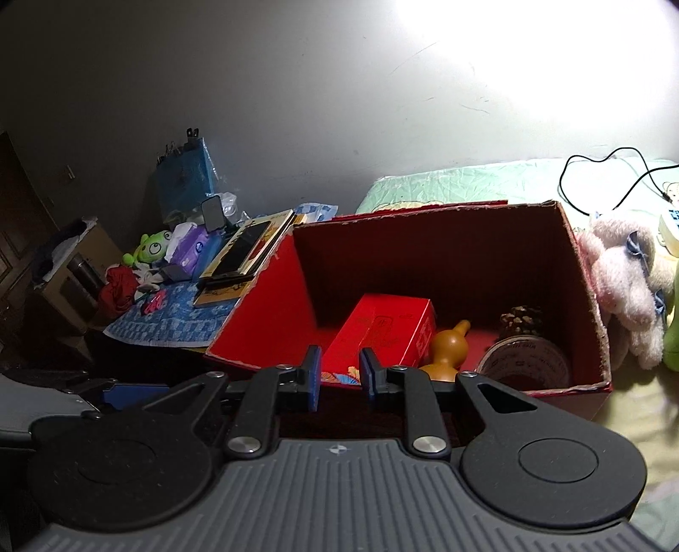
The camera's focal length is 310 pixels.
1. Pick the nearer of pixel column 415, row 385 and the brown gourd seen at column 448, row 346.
pixel column 415, row 385
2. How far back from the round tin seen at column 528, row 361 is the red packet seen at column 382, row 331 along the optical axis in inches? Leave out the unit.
3.3
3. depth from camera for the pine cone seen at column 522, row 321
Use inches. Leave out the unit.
10.1
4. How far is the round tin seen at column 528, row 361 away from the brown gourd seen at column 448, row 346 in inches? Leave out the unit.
3.2
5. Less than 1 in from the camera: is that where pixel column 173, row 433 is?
Nope.
